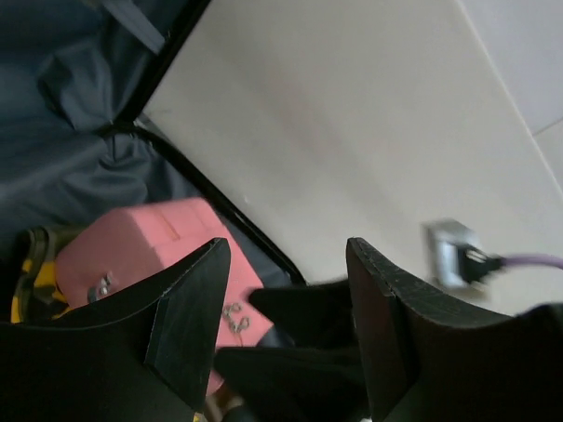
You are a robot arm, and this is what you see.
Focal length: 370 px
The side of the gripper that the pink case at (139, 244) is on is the left.
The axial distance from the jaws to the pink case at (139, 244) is 8.9cm.
